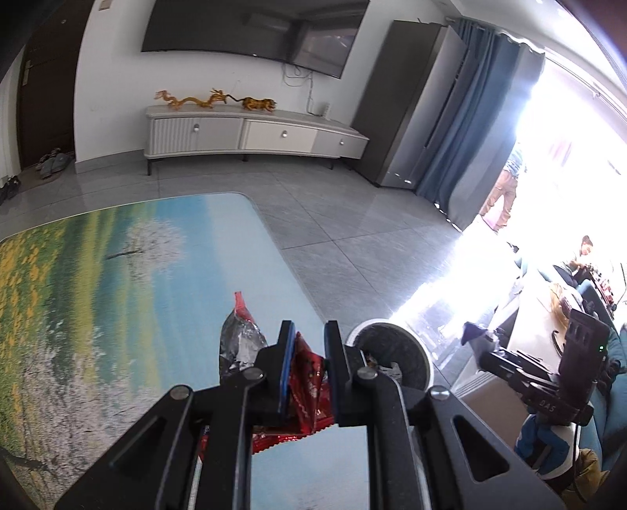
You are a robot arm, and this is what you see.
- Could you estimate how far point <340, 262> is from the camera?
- Approximately 1121 mm.
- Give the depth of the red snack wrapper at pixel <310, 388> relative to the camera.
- About 87 mm.
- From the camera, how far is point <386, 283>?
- The camera is 1116 mm from point <386, 283>.
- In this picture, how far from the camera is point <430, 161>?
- About 2108 mm from the camera.
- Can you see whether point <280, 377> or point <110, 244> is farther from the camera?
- Looks like point <110, 244>.
